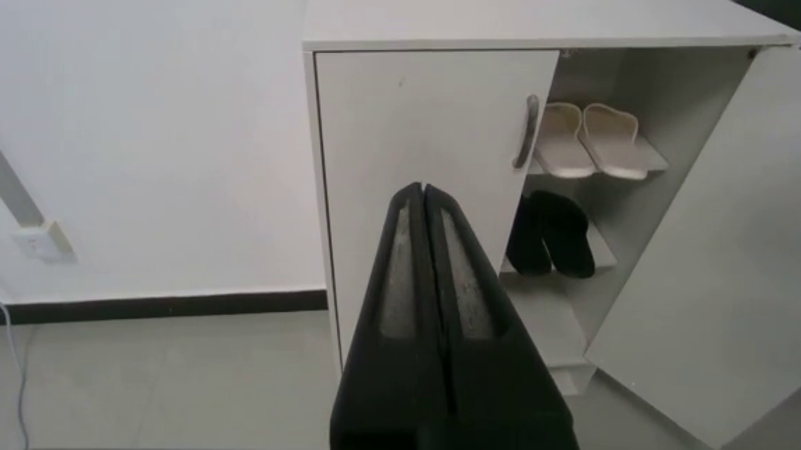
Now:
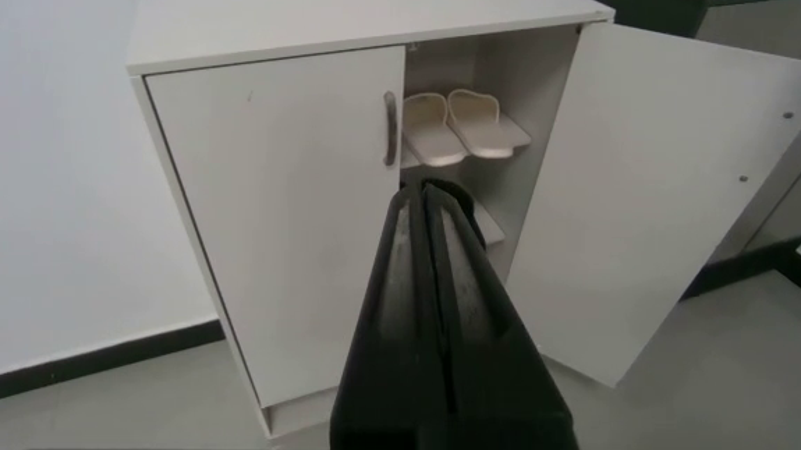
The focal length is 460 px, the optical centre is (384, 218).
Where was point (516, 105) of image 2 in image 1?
[657, 127]
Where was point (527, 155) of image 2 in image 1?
[660, 181]
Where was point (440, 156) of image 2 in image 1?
[567, 168]
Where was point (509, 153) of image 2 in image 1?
[641, 176]
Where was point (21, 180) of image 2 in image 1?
[179, 134]
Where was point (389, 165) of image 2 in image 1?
[517, 167]
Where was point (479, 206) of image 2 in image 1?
[593, 228]
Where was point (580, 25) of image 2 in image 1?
[756, 48]
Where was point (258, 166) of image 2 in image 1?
[394, 150]
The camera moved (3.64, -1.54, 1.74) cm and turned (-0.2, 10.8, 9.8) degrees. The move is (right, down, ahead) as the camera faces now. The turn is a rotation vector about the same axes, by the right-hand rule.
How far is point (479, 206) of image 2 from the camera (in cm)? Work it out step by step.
Same point in image 1: (593, 228)
Lens distortion: small
Without the rotation = (593, 228) rotated by (0.2, -10.8, -9.8) degrees = (495, 199)
Parallax in x = 495 − 479 = 16 px
Pixels from centre = 495 − 384 = 111 px
Depth = (focal length × move right − pixels from centre × move ahead) / parallax = (460 × 3.64 − 111 × 1.74) / 16 = (1674.4 − 193.14) / 16 = 1481.26 / 16 = 92.6 cm
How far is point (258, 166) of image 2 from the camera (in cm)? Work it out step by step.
Same point in image 1: (394, 150)
Lens distortion: small
Without the rotation = (394, 150) rotated by (0.2, -10.8, -9.8) degrees = (295, 154)
Parallax in x = 295 − 258 = 37 px
Pixels from centre = 295 − 384 = -89 px
Depth = (focal length × move right − pixels from centre × move ahead) / parallax = (460 × 3.64 − (-89) × 1.74) / 37 = (1674.4 − (-154.86)) / 37 = 1829.26 / 37 = 49.4 cm
